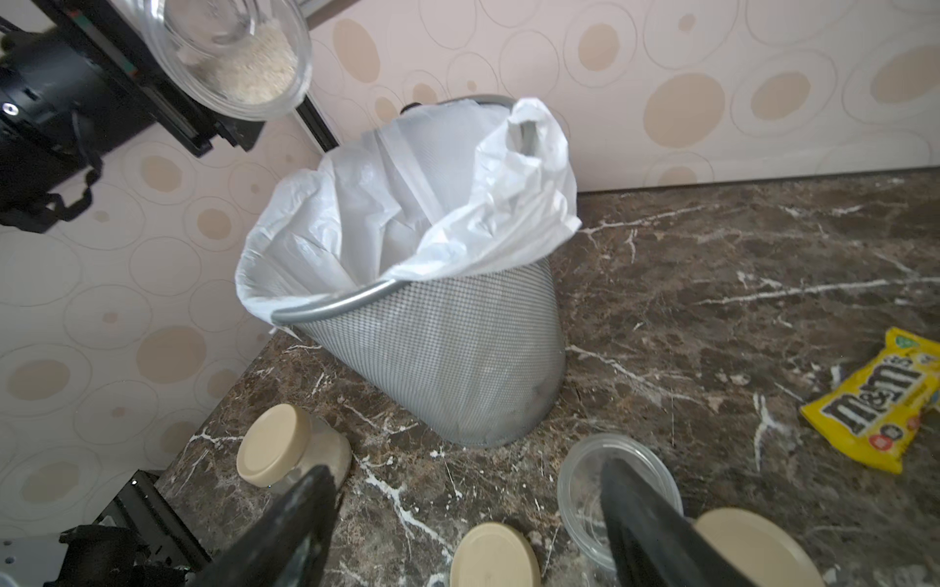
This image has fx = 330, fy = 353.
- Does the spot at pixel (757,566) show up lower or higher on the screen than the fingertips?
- Lower
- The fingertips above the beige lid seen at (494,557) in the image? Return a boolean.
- True
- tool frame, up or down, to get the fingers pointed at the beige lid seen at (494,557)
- Down
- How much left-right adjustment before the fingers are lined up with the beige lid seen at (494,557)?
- Right: 2.2 cm
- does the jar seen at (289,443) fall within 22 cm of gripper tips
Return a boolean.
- False
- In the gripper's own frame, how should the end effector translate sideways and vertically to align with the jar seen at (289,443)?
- Left: 20.0 cm / down: 21.3 cm
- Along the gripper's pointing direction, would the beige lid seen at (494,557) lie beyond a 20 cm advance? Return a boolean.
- False
